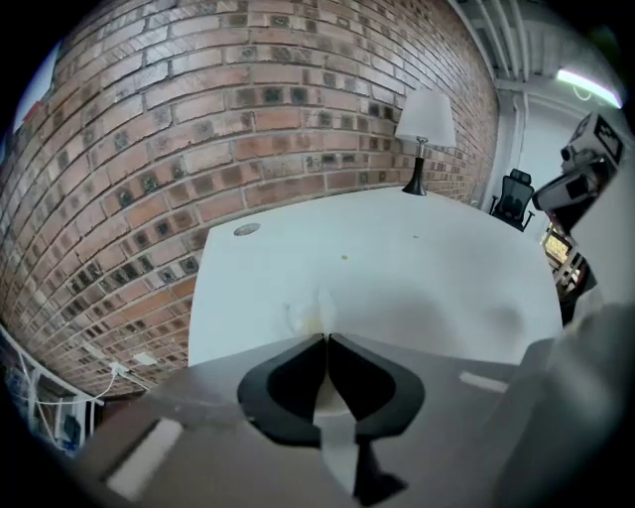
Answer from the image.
How much further from the lens than the point at 269,250 is the point at 246,205? A rough figure will do.
13 centimeters
how far away is the point at 228,345 from the camera in this shot
A rough figure will do.
11 centimeters
How far does the point at 313,316 lie from the point of view of this shot? A rough figure will do.
13 centimeters
Distance of the point at 313,316 relative to the point at 330,141? A rough figure will do.
46 centimeters
What is the distance between the point at 395,337 and the point at 400,282, measured point to point? A rough figure will do.
7 centimeters
Judging from the image, how far is the point at 228,345 from the point at 246,205? A rough figure will do.
35 centimeters
How far into the scene is the point at 395,337, counting from the camera? A rough figure will do.
11 centimeters
